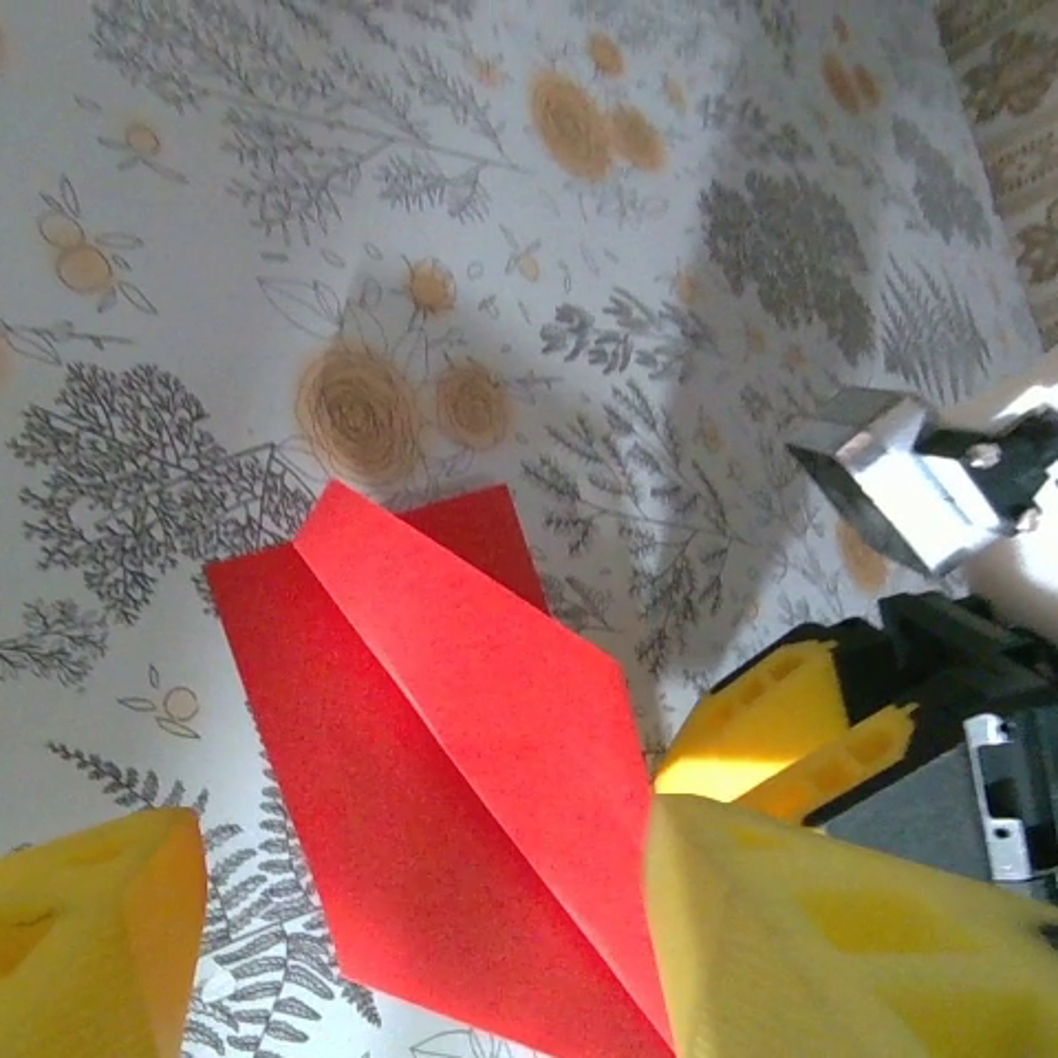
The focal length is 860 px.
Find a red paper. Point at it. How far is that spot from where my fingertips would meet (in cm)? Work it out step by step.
Where the fingertips would meet: pixel (425, 844), depth ≈ 9.4 cm
Red paper: pixel (452, 743), depth ≈ 21.5 cm
Ahead = object depth - fingertip depth = 21.5 - 9.4 = 12.1 cm
Right of the fingertips ≈ 0.9 cm
Down from the fingertips ≈ 1.9 cm
Total distance = sqrt(ahead^2 + right^2 + down^2) = sqrt(12.1^2 + 0.9^2 + 1.9^2) = 12.3 cm
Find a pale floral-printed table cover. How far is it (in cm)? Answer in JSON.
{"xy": [65, 281], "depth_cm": 19.5}
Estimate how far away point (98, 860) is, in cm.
7.8
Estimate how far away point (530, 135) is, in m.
0.312
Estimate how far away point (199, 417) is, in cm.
20.6
